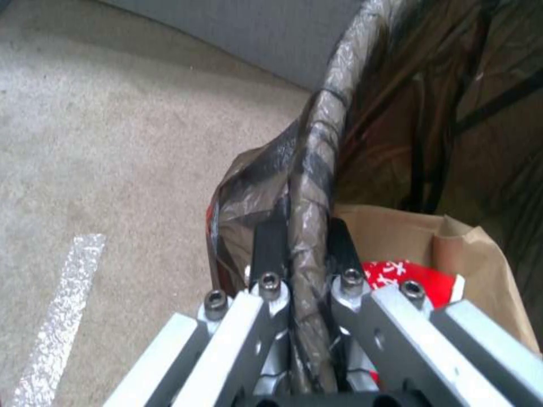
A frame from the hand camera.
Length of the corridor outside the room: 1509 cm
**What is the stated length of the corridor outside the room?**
1509 cm

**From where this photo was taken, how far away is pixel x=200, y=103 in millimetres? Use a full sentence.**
Pixel x=200, y=103 sits 575 mm from the camera.

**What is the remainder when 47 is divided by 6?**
The remainder is 5.

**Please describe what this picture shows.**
The picture shows a metallic gripper closed around a rim covered in dark translucent plastic, with brown paper and a red and white item on one side and a light speckled floor bearing a shiny strip on the other.

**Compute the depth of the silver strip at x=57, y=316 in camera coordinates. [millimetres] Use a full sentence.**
From the viewpoint of this photo, the silver strip at x=57, y=316 is 387 mm away.

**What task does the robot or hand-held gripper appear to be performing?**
The gripper appears to be grasping the edge of a bin lined with a plastic bag.

